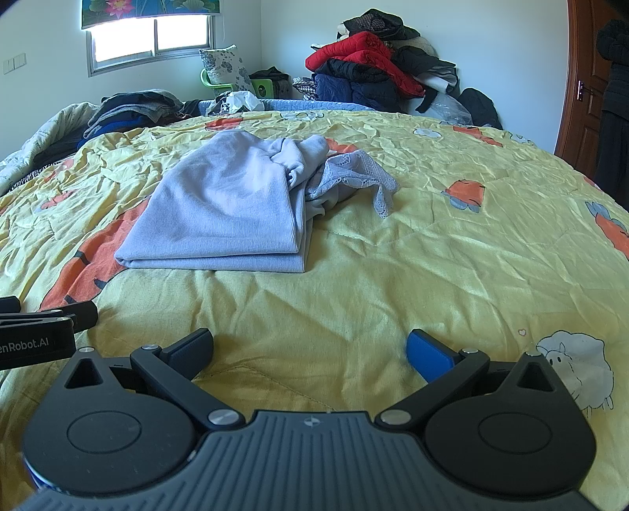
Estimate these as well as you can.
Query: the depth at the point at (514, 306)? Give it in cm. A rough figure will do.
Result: 16
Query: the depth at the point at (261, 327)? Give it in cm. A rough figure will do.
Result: 15
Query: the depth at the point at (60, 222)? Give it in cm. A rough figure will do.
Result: 26
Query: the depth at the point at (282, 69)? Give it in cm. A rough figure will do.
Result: 231
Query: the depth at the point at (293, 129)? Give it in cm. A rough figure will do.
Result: 52
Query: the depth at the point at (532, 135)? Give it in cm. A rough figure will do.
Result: 140
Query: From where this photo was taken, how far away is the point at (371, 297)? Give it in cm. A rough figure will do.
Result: 17
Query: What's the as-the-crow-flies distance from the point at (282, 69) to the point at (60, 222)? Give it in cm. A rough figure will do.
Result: 270
